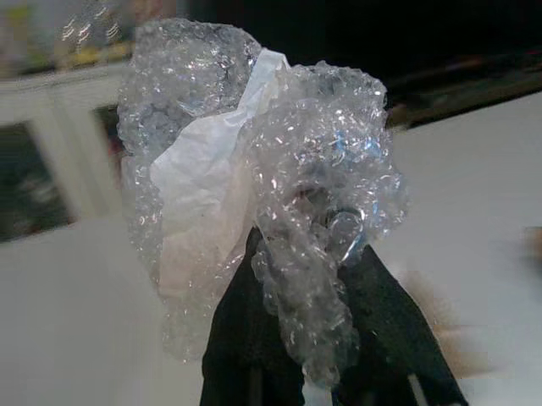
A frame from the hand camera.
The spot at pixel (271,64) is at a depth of 12.1 centimeters.
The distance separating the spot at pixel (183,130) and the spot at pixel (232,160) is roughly 2.4 centimeters.
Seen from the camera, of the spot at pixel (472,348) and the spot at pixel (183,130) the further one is the spot at pixel (472,348).
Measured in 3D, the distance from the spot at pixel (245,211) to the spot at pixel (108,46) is 106.9 centimeters.
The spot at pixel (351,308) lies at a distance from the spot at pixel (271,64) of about 9.1 centimeters.
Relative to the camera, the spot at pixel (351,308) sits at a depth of 6.2 centimeters.
